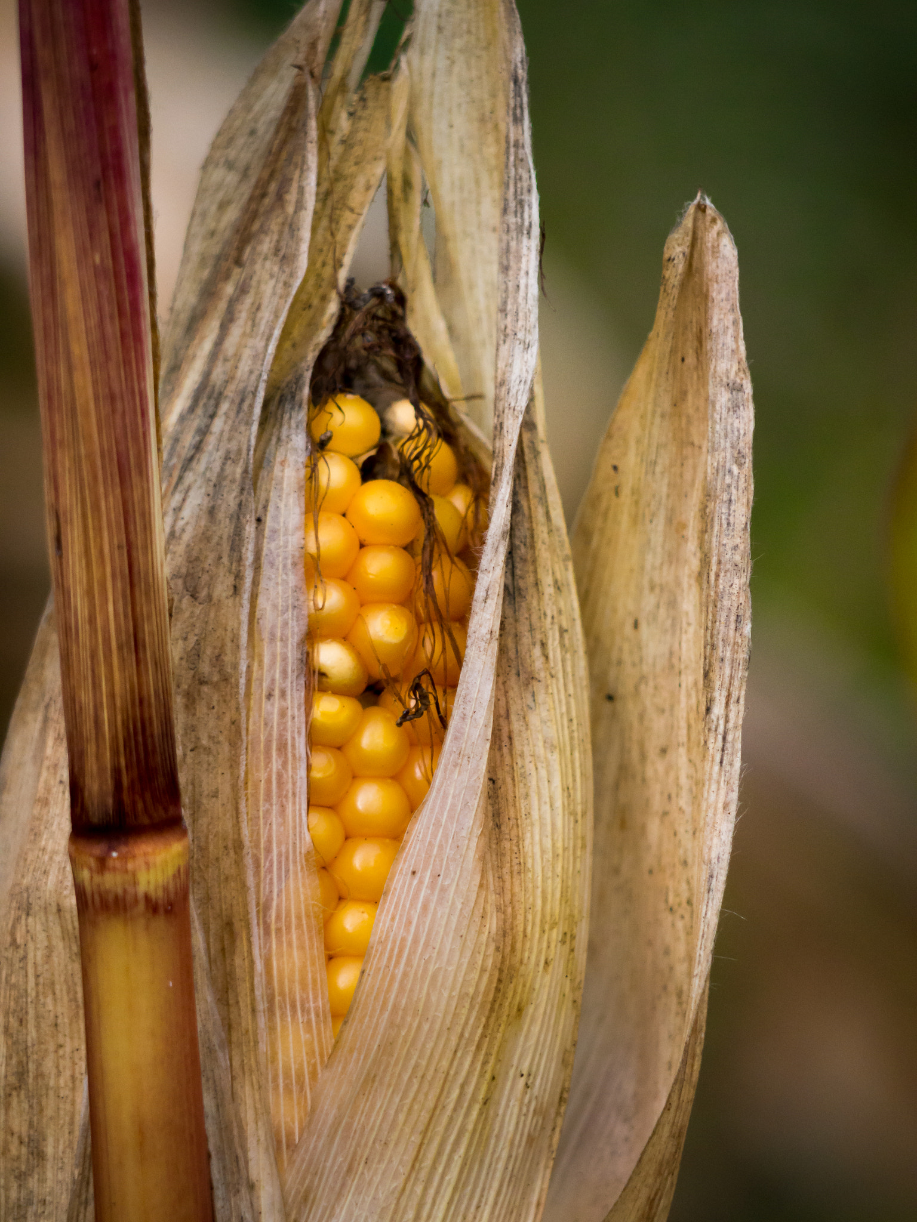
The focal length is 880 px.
* **the corn cob at (379, 641) depth from viewpoint:** 3.8 in
